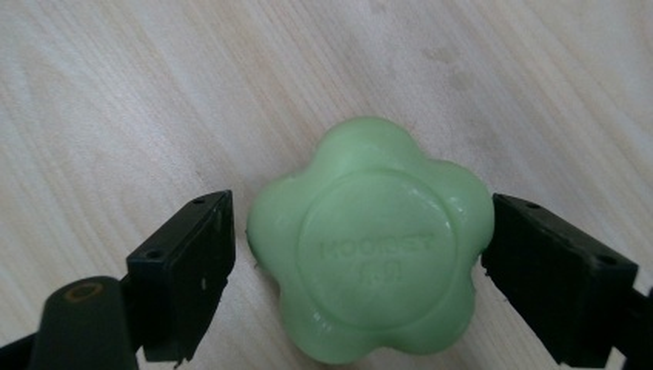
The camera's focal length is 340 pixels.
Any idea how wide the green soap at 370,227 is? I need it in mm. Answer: 59
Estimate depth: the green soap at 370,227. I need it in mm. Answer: 80
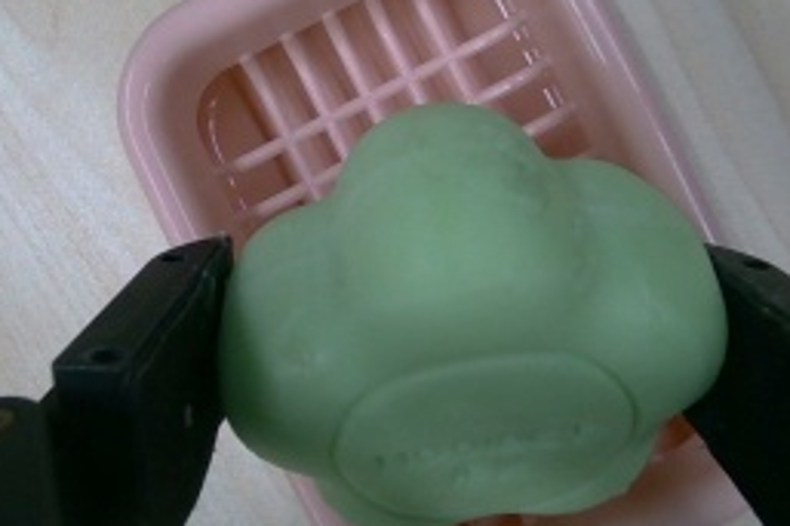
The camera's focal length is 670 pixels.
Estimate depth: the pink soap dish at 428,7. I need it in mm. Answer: 125
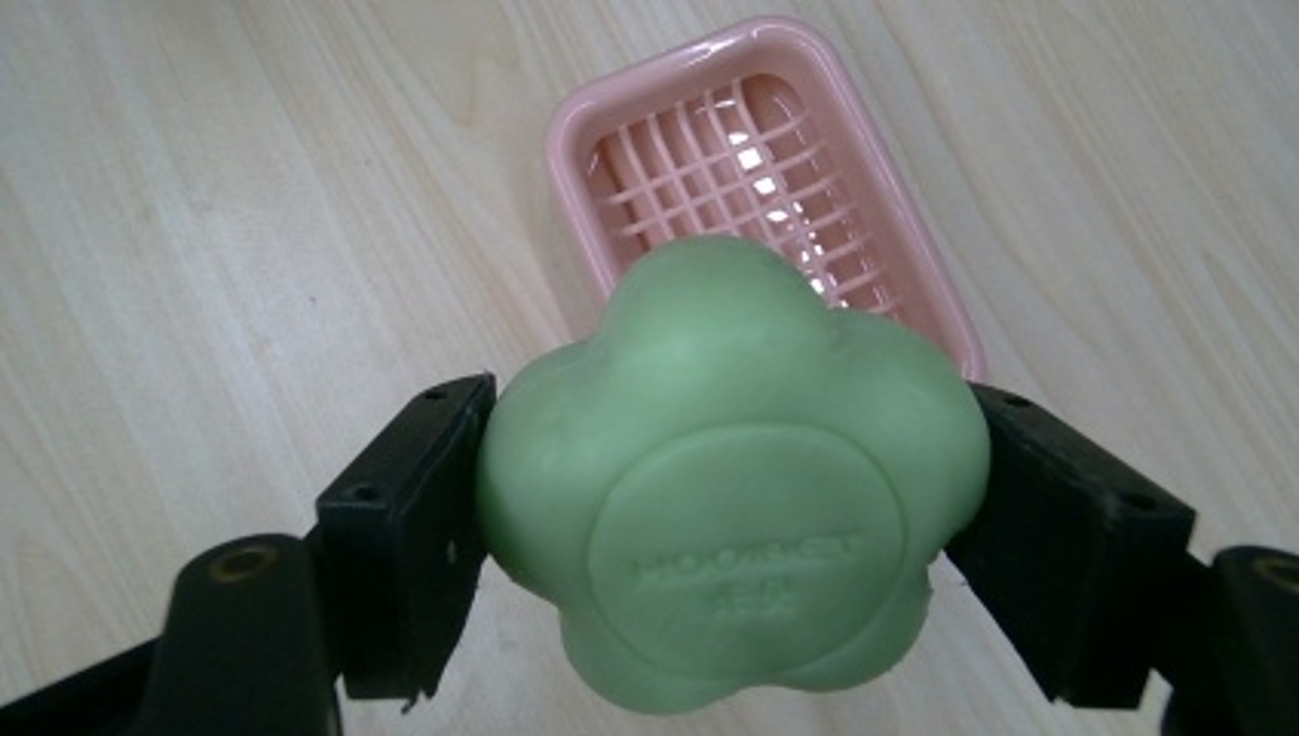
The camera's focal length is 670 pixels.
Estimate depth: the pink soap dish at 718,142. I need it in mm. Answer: 191
